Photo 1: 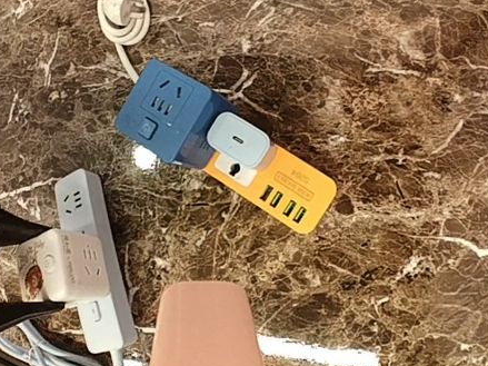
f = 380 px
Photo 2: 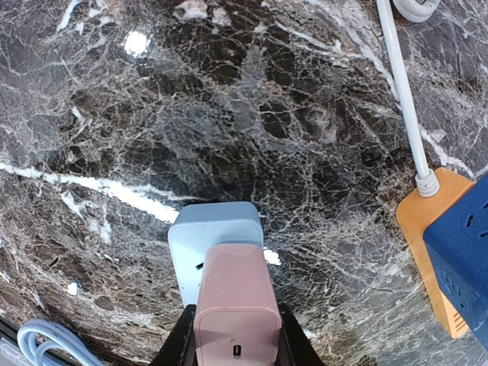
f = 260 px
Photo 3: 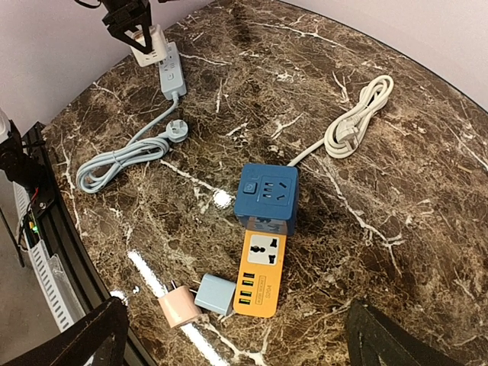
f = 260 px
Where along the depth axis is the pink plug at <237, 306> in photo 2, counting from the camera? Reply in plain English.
Roughly 7.2 centimeters from the viewpoint.

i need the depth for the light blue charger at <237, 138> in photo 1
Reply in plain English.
Close to 26.2 centimeters.

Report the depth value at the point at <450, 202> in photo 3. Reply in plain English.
29.8 centimeters or so.

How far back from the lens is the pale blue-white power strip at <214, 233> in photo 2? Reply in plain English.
Maybe 11.3 centimeters.

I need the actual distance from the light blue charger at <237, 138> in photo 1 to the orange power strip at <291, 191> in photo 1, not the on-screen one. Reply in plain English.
Best guess: 6.5 centimeters.

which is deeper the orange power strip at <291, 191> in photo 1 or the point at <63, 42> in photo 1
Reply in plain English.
The point at <63, 42> in photo 1 is more distant.

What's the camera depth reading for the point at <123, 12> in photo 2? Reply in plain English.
About 10.7 centimeters from the camera.

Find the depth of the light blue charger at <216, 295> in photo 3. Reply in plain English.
The light blue charger at <216, 295> in photo 3 sits about 28.6 centimeters away.

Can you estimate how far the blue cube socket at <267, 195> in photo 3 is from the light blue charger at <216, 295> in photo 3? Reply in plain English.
Around 13.3 centimeters, point to point.

